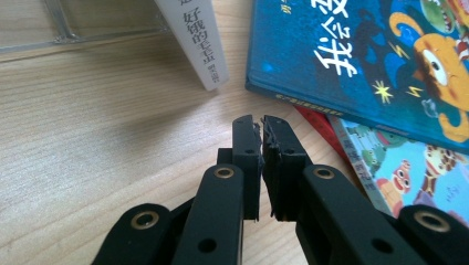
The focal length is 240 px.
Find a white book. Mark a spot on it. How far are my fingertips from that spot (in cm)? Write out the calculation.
Where the fingertips would meet: at (255, 136), depth ~ 11.2 cm
White book: at (188, 13), depth ~ 7.8 cm
Forward = object depth - fingertip depth = 7.8 - 11.2 = -3.4 cm
Right of the fingertips ~ -2.5 cm
Down from the fingertips ~ -4.1 cm
Distance = sqrt(forward**2 + right**2 + down**2) = sqrt((-3.4)**2 + (-2.5)**2 + (-4.1)**2) = 5.9 cm
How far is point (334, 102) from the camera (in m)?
0.15
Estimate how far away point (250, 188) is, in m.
0.08
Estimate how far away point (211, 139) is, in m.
0.14
